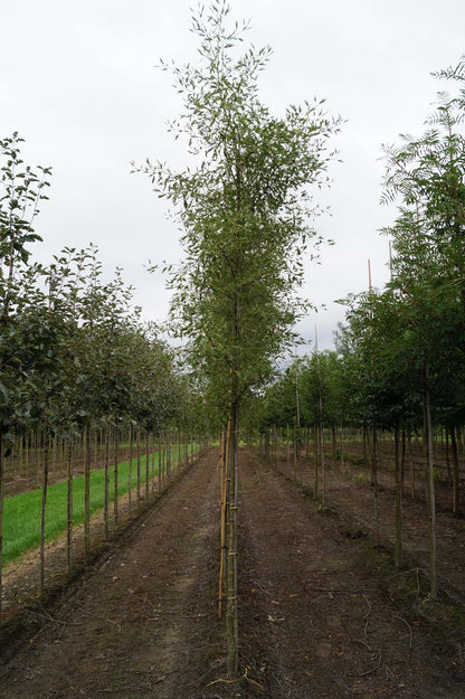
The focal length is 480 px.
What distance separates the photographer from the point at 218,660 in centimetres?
570

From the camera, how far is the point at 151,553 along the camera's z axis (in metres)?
11.1

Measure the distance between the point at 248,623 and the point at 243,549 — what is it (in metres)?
4.03

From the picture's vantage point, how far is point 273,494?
63.0 ft

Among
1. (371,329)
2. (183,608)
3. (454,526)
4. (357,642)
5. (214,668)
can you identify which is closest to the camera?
(214,668)

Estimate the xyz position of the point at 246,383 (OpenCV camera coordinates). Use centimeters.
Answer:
(18, 42, 604)

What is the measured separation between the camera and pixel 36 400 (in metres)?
5.61

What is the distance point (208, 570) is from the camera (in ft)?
31.5

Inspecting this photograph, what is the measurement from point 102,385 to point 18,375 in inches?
157

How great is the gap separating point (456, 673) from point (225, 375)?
4.44 meters

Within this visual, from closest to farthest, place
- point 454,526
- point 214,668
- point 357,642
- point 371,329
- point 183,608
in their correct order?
point 214,668
point 357,642
point 183,608
point 371,329
point 454,526

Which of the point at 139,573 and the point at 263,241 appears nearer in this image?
the point at 263,241

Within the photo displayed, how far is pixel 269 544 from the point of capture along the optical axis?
1183 centimetres

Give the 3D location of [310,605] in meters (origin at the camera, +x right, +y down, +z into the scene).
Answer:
(1.28, 4.23, 7.91)

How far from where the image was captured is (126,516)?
50.8ft

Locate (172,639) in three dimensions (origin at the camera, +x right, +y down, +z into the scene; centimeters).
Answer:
(-82, 399, 661)

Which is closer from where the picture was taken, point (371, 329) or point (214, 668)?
point (214, 668)

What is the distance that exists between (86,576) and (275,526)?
6078 mm

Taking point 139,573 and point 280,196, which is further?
point 139,573

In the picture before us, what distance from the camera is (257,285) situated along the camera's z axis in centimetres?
625

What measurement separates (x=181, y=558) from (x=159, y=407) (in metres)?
6.66

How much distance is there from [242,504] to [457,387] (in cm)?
1105

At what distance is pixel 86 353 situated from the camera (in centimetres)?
923
